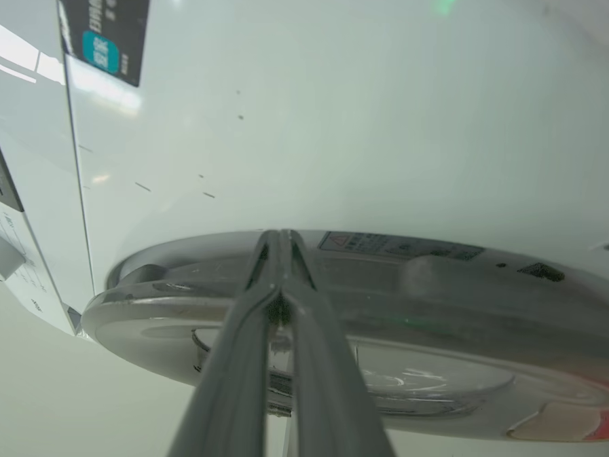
Given the spot at pixel (297, 116) and the spot at pixel (191, 5), return the one closer to the camera.
=> The spot at pixel (191, 5).
How far would I have to move to get from the spot at pixel (191, 5) to the spot at pixel (100, 25) in a straight line?
=> It's about 32 mm.
What's the range from the camera to the spot at pixel (100, 25)?
=> The camera is 96 mm from the spot at pixel (100, 25).
